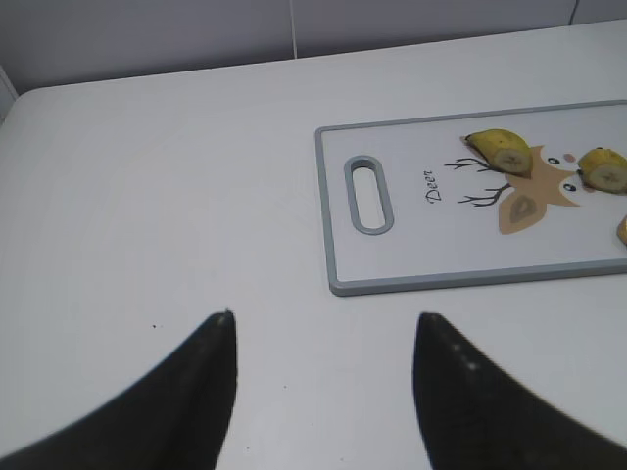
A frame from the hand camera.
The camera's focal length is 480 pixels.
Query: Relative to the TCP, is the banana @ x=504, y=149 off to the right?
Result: yep
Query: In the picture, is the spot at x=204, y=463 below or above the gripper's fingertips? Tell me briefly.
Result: In the picture, the spot at x=204, y=463 is below the gripper's fingertips.
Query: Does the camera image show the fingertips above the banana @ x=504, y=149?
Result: Nope.
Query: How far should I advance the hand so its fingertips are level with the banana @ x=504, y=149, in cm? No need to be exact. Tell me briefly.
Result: The banana @ x=504, y=149: 37 cm.
